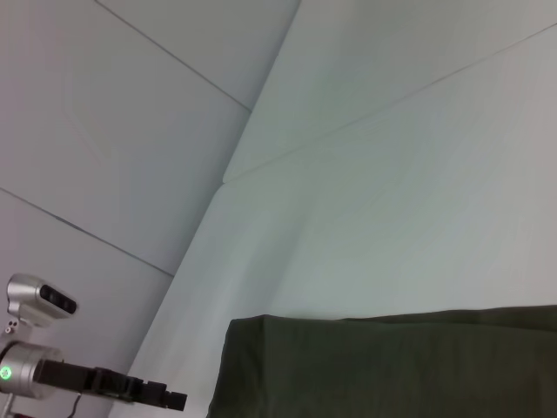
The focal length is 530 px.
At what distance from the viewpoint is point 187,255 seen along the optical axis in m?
1.017

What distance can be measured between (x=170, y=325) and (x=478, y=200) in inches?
24.23

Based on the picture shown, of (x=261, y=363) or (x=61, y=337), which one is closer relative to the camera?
(x=261, y=363)

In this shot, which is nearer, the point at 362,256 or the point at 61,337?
the point at 362,256

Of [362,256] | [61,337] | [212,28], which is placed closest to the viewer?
[362,256]

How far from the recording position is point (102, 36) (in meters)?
1.029

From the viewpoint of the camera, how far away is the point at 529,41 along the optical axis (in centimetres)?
48.3

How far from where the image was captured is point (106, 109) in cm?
102.4

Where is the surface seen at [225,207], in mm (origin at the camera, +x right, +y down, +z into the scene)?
(-107, -6, 967)

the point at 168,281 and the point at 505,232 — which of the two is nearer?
the point at 505,232

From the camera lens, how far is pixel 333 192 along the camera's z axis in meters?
0.646

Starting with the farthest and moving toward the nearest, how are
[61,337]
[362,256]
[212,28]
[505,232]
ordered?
[212,28]
[61,337]
[362,256]
[505,232]

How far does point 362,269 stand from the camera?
513 millimetres

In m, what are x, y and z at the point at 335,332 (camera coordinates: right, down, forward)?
(0.047, 0.110, 0.481)

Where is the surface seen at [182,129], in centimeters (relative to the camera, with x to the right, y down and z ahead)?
(-21.2, -17.1, 110.2)

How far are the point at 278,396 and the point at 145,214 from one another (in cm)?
62.8

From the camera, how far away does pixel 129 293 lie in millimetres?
1013

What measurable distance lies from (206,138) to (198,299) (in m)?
0.410

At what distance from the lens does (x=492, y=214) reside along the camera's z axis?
0.411m

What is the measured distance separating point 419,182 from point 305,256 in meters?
0.175

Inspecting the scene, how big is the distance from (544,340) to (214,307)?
20.83 inches

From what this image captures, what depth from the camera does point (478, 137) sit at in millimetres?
472

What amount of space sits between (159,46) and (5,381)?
75.3cm
